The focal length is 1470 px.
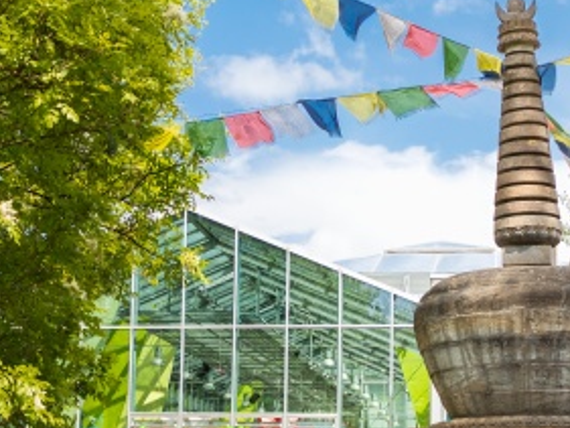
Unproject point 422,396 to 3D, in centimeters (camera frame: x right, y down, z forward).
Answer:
(302, 399, 3221)

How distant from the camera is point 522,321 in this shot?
10.6 meters

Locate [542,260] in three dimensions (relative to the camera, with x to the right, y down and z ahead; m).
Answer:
(1.96, 0.36, 11.18)

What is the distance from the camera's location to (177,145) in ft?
47.8

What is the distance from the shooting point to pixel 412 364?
32.3m

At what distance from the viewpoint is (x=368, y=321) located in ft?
106

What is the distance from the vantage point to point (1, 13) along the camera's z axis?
40.2ft

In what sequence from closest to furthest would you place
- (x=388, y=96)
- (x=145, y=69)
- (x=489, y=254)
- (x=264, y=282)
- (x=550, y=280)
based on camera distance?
(x=550, y=280) < (x=145, y=69) < (x=388, y=96) < (x=264, y=282) < (x=489, y=254)

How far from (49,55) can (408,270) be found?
113 feet

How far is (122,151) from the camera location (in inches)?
539

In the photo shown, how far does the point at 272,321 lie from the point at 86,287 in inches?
720

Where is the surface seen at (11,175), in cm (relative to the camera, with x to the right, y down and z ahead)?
(-234, -33, 1270)

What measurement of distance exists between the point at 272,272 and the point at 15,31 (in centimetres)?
2090

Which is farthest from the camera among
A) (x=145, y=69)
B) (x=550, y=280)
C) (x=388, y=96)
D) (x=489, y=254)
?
(x=489, y=254)

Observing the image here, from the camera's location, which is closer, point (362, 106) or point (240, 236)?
point (362, 106)

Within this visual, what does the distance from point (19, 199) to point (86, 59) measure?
1.34m

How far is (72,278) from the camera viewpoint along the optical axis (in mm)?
13735

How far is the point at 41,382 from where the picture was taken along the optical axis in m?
12.3

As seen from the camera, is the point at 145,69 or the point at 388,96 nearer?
the point at 145,69

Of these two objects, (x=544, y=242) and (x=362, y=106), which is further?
(x=362, y=106)

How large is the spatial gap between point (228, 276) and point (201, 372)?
85.8 inches

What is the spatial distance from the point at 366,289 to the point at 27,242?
19.4 m

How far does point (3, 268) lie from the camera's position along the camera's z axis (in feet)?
44.5
